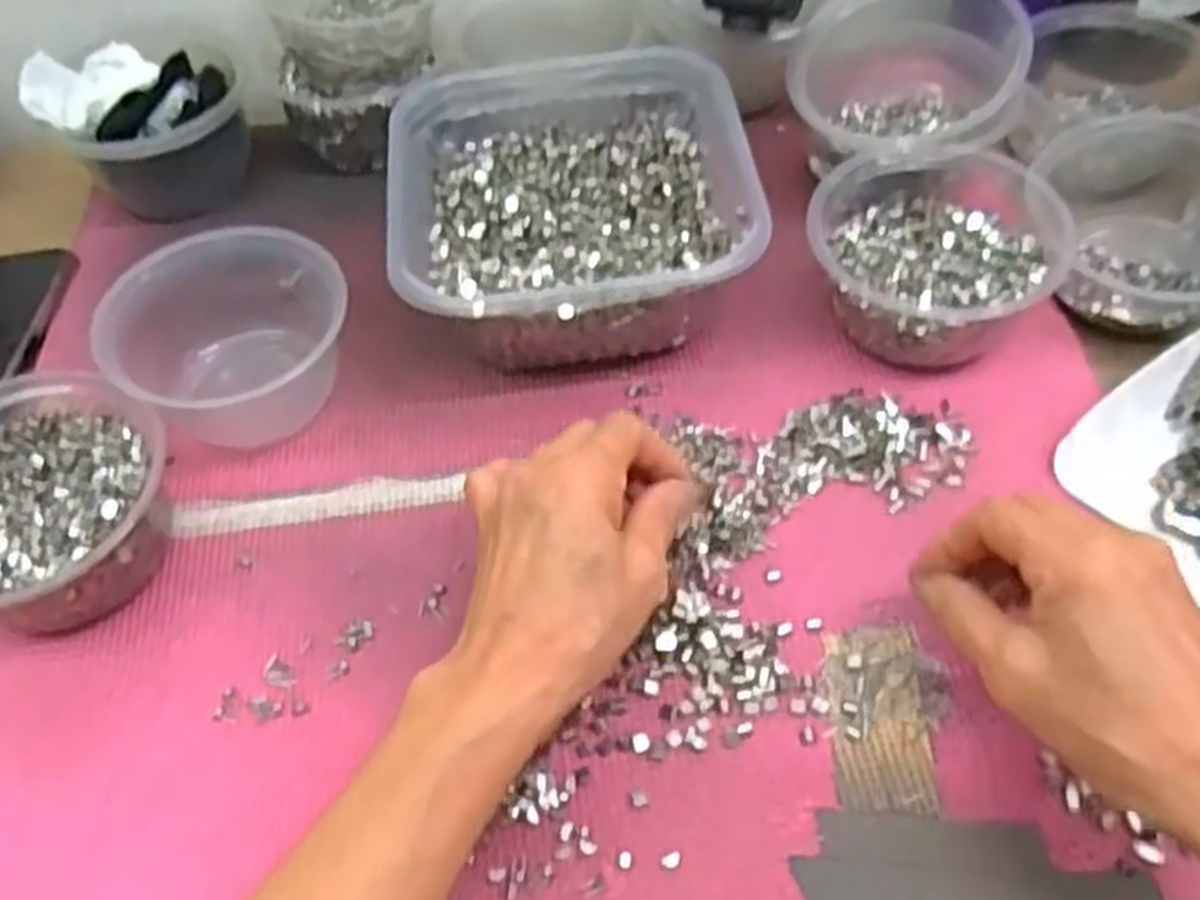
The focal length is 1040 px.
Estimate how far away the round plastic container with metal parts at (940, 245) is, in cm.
50.6
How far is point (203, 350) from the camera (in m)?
0.47
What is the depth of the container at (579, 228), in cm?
53.6
